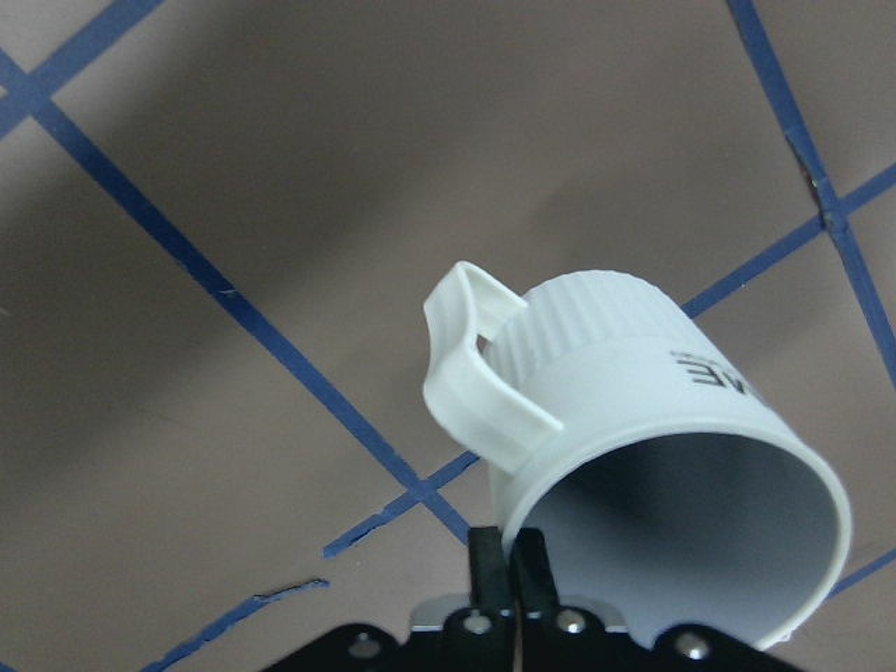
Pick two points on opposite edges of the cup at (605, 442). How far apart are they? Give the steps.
Real size: about 13.5 cm
Endpoints: (446, 275), (788, 634)
Apparent size = sqrt((788 - 446)^2 + (634 - 275)^2) = 496 px
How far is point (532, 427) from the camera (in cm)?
15.4
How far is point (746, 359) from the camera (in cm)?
33.0
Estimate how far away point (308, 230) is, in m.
0.271
